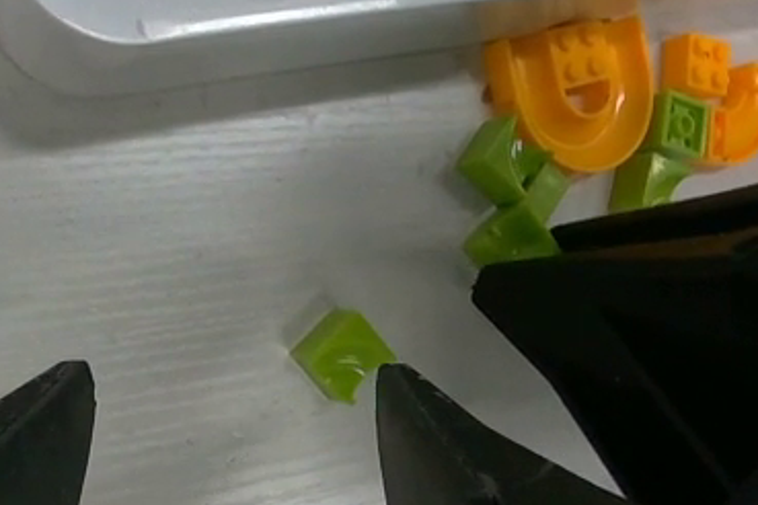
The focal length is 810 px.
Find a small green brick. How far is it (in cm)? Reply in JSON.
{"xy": [342, 352], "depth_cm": 18.4}
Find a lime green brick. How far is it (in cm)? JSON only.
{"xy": [514, 235], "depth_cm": 20.4}
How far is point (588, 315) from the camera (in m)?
0.170
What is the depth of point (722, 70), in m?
0.229
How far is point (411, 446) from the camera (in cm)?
11.7
